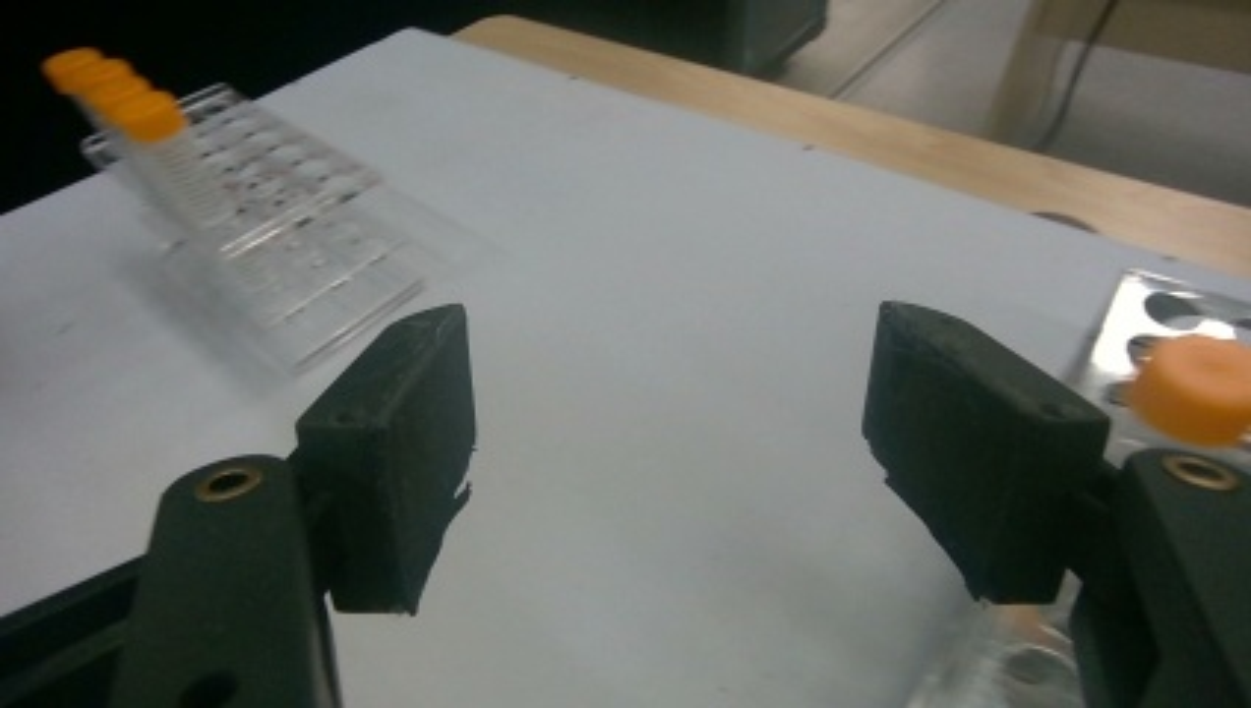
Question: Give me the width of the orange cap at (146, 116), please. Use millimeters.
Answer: 21 millimeters

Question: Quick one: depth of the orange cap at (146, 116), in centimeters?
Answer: 24.1 centimeters

